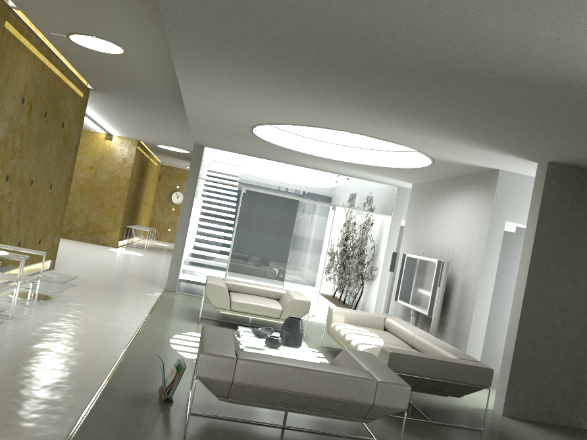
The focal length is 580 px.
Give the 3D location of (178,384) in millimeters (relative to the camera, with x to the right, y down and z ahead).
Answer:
(-982, 1407, 4990)

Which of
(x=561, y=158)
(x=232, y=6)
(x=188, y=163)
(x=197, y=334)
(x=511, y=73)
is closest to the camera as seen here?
(x=232, y=6)

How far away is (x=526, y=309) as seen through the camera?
20.1ft

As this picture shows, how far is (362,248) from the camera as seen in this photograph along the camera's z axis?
1276 centimetres

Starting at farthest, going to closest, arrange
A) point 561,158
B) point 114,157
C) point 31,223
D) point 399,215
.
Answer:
1. point 114,157
2. point 399,215
3. point 31,223
4. point 561,158

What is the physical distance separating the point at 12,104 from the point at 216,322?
3876mm

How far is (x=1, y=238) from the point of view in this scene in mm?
7515

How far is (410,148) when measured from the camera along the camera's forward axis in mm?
6871

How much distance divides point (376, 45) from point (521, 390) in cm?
424

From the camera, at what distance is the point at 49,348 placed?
5.30 m

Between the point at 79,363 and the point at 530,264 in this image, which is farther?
the point at 530,264

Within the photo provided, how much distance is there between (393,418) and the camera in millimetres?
5225

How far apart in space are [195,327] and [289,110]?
126 inches

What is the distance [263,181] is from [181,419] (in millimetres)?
6961

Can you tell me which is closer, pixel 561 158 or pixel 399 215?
pixel 561 158

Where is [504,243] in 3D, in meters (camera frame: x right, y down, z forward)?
(2.66, 0.30, 7.38)

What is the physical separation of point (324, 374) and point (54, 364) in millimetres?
2407

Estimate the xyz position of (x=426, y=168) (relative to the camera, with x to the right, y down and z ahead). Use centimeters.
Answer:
(187, -73, 826)

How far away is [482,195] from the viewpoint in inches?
296

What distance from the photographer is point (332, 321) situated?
302 inches

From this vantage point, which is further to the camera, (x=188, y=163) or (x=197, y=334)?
(x=188, y=163)

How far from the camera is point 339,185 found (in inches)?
432

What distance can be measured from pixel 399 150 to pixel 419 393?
3.69 metres
